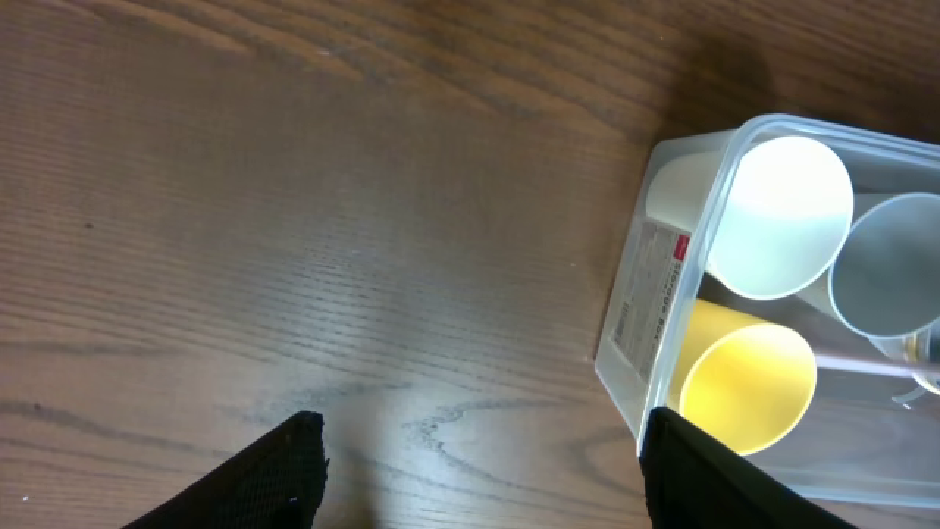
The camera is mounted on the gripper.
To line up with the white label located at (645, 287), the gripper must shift right.
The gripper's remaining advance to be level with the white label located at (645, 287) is 6.4 inches.
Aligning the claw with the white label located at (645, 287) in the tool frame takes 3.8 inches to the right and 2.2 inches down.
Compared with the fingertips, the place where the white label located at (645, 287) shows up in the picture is higher.
